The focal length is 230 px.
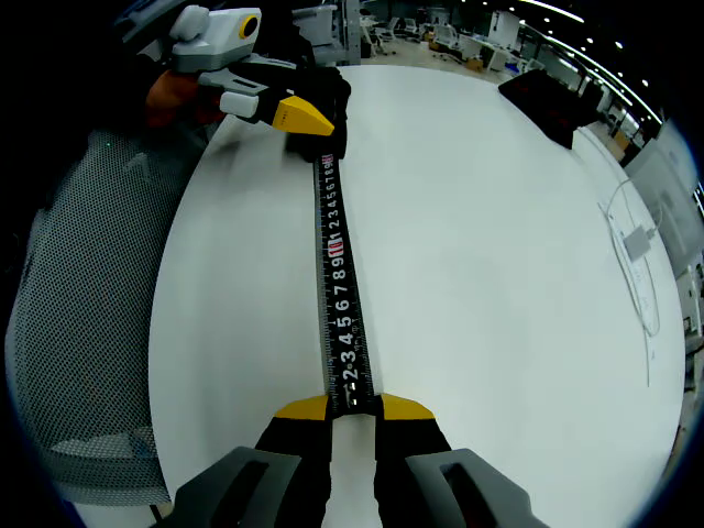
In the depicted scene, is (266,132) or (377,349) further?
(266,132)

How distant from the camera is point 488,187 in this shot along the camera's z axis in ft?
0.578

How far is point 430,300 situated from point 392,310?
0.084ft

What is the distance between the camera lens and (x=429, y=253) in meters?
0.153

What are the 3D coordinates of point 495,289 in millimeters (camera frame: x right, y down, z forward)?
(98, 7, 141)

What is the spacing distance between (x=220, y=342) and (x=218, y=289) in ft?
0.127

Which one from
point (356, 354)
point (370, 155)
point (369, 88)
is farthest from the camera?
point (369, 88)

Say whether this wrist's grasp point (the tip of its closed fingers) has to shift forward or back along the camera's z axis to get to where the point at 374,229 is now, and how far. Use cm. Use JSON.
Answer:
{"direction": "forward", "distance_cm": 3.6}

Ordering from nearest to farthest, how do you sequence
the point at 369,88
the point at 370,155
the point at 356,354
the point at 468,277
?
1. the point at 356,354
2. the point at 468,277
3. the point at 370,155
4. the point at 369,88

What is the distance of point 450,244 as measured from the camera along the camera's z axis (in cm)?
15.5

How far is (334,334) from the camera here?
12.1cm

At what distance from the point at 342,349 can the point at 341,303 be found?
0.087ft

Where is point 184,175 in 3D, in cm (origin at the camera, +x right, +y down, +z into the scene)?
(-22.4, -13.7, 22.4)

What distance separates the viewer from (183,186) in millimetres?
220

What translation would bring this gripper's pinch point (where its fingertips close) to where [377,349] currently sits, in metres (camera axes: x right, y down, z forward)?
(0.010, -0.021, 0.006)

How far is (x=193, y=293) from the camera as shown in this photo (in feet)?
0.487

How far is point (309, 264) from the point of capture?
15.3 centimetres

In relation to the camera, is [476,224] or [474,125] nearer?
[476,224]

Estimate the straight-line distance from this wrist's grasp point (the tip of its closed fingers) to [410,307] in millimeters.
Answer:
56

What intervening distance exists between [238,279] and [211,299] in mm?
26

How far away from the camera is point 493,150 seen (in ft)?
0.651

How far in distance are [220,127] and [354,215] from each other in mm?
283

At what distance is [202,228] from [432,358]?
207 mm

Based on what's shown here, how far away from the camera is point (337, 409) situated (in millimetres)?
102

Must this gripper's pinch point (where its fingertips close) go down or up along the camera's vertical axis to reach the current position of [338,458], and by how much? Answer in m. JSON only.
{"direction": "down", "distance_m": 0.042}

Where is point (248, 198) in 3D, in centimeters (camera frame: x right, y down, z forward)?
(-9.2, -7.0, 17.9)

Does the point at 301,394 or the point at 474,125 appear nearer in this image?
the point at 301,394
